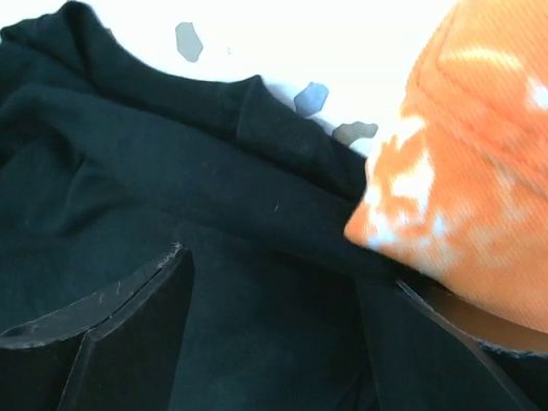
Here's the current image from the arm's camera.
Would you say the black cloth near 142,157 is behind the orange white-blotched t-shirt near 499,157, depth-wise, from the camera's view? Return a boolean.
true

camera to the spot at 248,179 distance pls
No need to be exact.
15 cm or so.

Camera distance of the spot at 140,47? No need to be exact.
It's 20 cm away.

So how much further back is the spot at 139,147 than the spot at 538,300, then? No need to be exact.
Estimated 9 cm.

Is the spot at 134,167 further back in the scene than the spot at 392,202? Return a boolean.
true

